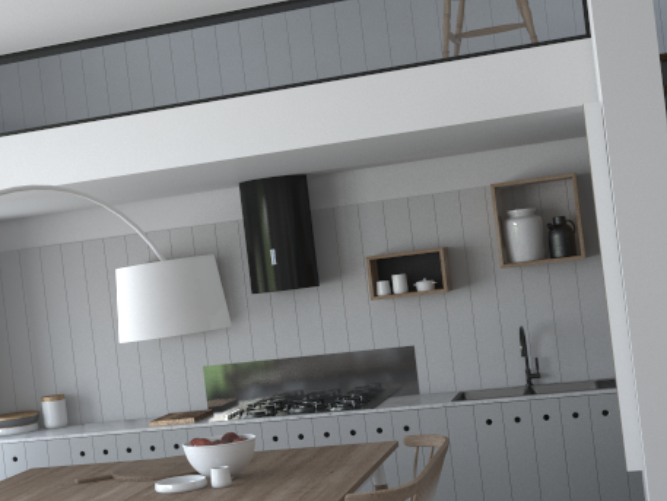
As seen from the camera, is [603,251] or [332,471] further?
[332,471]

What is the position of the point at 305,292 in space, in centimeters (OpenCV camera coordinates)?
(-18, 26, 804)

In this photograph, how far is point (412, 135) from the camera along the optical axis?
618 centimetres

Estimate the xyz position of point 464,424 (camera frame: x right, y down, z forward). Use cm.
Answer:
(72, 97, 729)

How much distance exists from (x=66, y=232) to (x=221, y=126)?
256 cm

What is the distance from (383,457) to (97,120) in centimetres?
218

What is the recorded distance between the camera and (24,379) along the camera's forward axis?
8.43 meters

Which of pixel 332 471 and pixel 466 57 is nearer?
pixel 332 471

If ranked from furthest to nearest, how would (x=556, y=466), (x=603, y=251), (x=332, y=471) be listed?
(x=556, y=466), (x=332, y=471), (x=603, y=251)

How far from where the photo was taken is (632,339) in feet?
13.4

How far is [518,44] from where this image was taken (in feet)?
19.6

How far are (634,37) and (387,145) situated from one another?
8.41 feet

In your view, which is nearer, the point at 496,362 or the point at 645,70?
the point at 645,70

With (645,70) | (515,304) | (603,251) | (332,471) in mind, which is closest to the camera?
(645,70)

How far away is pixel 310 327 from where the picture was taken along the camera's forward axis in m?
8.04

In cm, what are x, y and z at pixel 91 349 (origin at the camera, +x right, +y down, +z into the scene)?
(-158, 65, 833)

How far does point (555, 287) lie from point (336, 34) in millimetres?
2399

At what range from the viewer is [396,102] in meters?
6.00

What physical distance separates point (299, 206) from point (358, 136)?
1726 mm

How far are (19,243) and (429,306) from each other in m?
2.74

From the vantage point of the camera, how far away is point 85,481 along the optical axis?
5.68m

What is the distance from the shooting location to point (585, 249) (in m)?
7.71

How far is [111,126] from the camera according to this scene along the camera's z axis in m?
6.27
